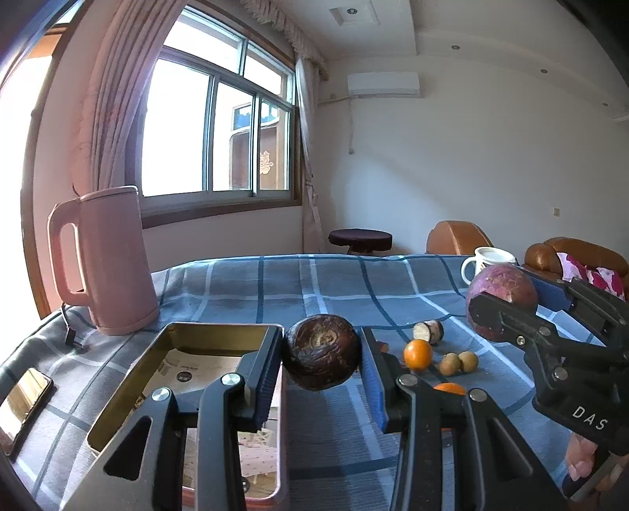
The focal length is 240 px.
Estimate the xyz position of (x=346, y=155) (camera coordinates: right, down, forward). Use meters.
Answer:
(0.336, -1.307, 2.491)

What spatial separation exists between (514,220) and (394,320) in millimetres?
2675

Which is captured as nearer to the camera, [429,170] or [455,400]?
[455,400]

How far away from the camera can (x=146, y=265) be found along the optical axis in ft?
1.126

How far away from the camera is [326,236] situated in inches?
109.42

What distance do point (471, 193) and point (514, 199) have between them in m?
0.551

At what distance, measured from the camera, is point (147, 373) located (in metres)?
0.192

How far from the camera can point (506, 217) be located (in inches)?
78.53

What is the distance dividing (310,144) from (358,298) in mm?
2295

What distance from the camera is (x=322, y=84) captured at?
7.486 ft

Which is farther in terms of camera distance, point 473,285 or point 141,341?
point 141,341

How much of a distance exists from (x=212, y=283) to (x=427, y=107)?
9.023ft

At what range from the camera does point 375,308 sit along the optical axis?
1.346 ft

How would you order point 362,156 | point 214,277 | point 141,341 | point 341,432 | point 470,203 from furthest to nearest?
point 362,156 > point 470,203 > point 214,277 > point 141,341 > point 341,432

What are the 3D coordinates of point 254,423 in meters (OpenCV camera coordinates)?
(-0.020, 0.049, 0.065)

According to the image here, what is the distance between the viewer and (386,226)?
2.573 meters

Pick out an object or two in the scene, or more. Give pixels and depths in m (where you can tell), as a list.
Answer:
- stool [360, 240]: 2.165 m
- phone [24, 405]
- small cut dark fruit [429, 331]: 0.287 m
- dark brown wrinkled fruit [321, 352]: 0.103 m
- pink kettle [108, 260]: 0.265 m
- open tin box [189, 346]: 0.271 m

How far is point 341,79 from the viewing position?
86.05 inches
